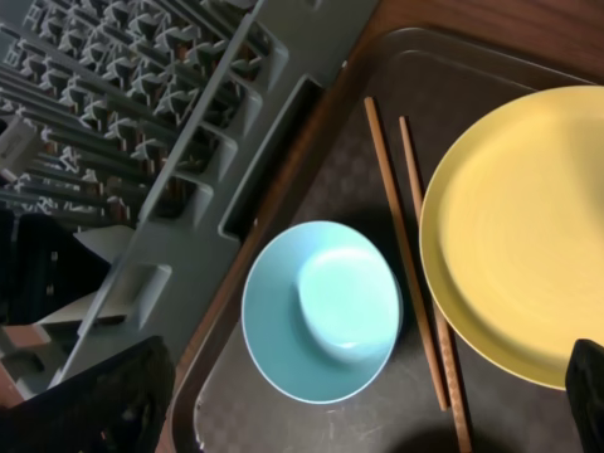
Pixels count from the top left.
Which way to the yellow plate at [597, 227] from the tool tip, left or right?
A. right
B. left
A
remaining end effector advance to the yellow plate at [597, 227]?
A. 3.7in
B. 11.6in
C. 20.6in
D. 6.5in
D
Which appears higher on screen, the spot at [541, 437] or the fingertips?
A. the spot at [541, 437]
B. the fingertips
B
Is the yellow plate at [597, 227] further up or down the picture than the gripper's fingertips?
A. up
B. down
A
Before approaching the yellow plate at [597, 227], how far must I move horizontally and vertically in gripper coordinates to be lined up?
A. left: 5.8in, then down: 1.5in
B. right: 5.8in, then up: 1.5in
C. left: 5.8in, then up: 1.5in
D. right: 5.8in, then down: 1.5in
D
